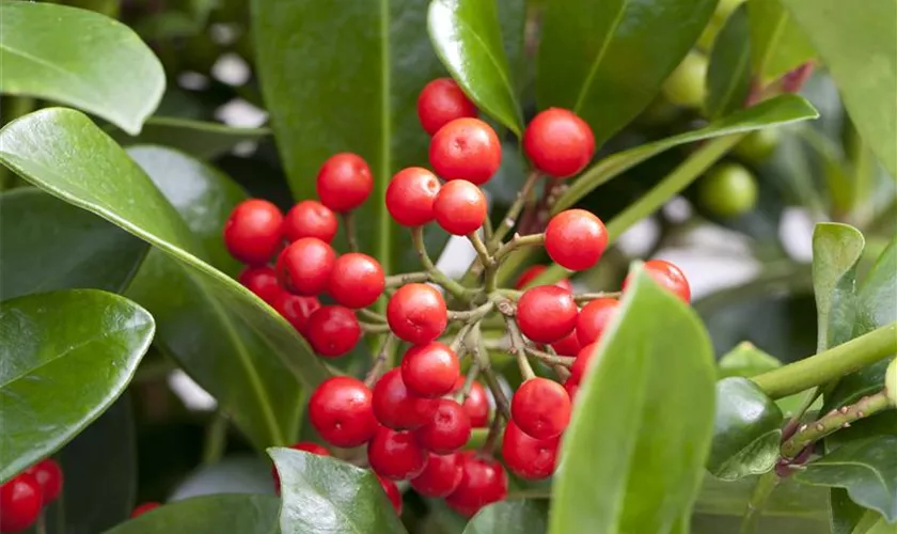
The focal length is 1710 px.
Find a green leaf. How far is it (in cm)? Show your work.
Location: (206, 309)
Opposite edges: (155, 146), (264, 448)
Size in pixels = √((264 − 155)² + (448 − 146)²) = 321 px
Real size ≈ 4.4 cm
Depth = focal length × real size / size in pixels = 1710 × 4.4 / 321 = 23.4 cm
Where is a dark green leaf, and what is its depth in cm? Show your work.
Location: (714, 129)
Opposite edges: (554, 206), (806, 101)
Size in pixels = √((806 − 554)² + (206 − 101)²) = 273 px
Real size ≈ 3.4 cm
Depth = focal length × real size / size in pixels = 1710 × 3.4 / 273 = 21.3 cm
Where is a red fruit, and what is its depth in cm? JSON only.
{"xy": [466, 151], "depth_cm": 19.8}
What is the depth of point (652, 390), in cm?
15.2
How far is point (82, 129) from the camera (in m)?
0.19
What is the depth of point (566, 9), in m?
0.22
